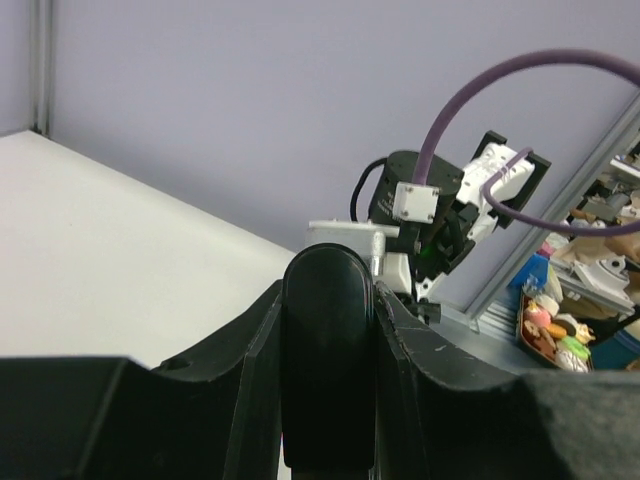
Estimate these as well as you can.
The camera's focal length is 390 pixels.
- the point at (345, 347) camera depth: 114 mm.
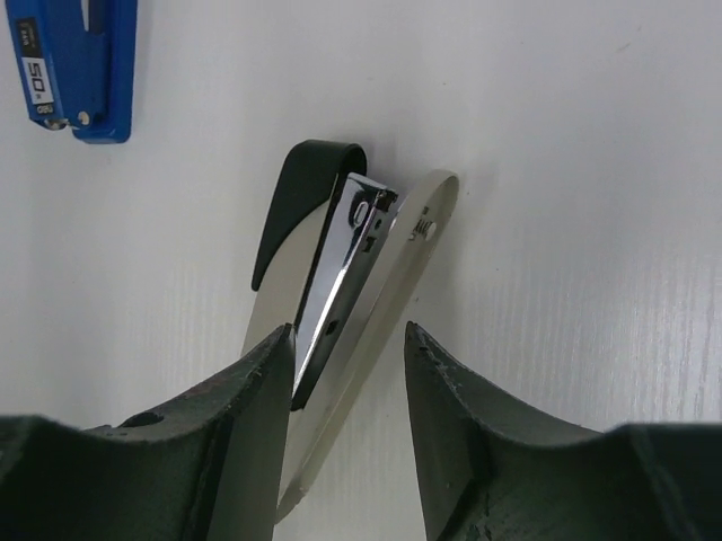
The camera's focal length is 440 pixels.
- the point at (112, 337) camera depth: 231 mm.
